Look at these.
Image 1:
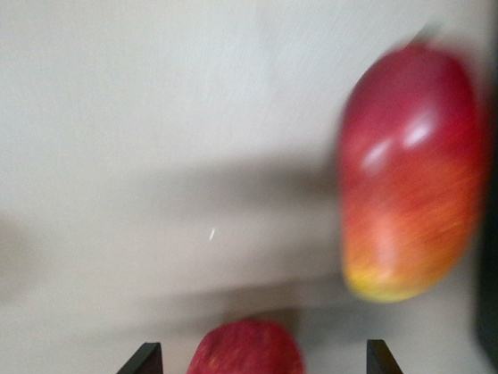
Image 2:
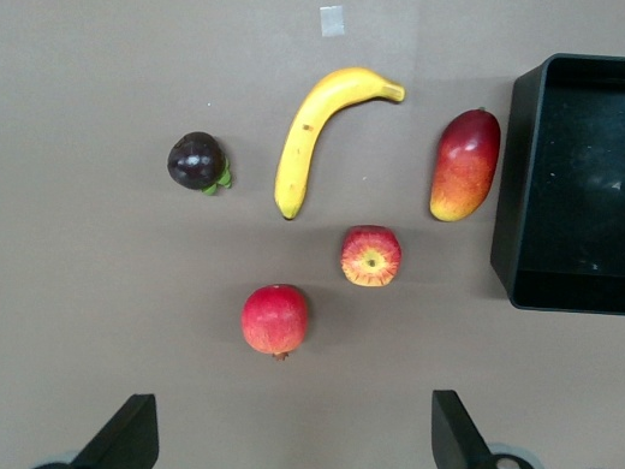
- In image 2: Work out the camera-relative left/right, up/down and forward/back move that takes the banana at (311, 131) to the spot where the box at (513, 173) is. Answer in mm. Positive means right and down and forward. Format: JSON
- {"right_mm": 207, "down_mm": 47, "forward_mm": -20}
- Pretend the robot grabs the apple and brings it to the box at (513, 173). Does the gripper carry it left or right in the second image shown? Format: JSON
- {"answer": "right"}
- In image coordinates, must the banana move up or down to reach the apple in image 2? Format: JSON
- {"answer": "down"}
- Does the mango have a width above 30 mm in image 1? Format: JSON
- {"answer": true}
